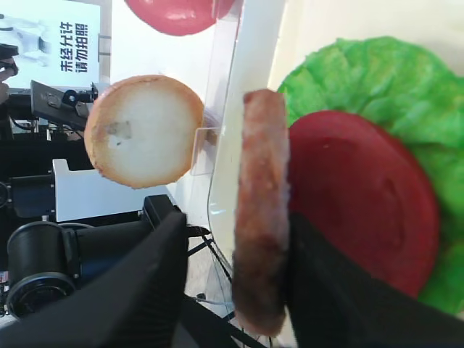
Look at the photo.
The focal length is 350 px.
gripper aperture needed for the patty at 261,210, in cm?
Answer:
It's about 1.6cm across.
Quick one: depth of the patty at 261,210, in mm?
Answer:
Depth: 105mm.
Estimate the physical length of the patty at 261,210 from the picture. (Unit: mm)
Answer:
It comes to about 77mm.
